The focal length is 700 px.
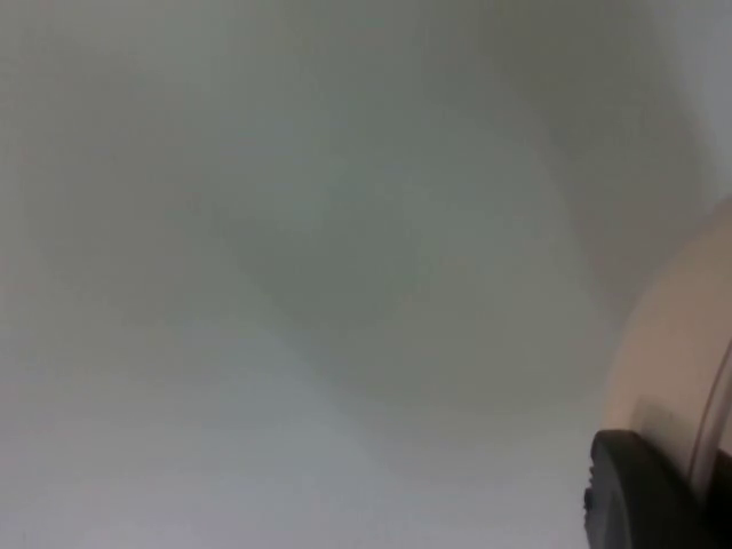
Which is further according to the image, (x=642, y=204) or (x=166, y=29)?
(x=642, y=204)

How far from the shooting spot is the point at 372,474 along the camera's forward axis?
24.0 cm

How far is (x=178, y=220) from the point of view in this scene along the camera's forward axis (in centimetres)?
22.1

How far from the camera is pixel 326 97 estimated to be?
0.724ft

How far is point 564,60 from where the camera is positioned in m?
0.227

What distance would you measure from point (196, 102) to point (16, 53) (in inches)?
2.10

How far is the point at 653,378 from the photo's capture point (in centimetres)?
11.8

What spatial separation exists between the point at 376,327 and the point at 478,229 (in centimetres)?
4.7

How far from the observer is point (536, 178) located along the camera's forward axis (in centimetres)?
23.1

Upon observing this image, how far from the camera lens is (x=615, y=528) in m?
0.101

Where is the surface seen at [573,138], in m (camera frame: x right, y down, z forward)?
(0.066, -0.048, 0.231)

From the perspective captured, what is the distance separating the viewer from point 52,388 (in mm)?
225

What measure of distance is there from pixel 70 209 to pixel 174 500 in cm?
10.0

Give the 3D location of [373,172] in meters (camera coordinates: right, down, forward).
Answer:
(0.001, -0.037, 0.225)

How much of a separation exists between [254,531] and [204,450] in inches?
1.31

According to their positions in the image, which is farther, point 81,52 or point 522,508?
point 522,508

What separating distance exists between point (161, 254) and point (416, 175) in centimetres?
8.5

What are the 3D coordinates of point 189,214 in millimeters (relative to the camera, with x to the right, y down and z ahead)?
(-57, -23, 221)

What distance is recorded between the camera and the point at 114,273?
222 millimetres
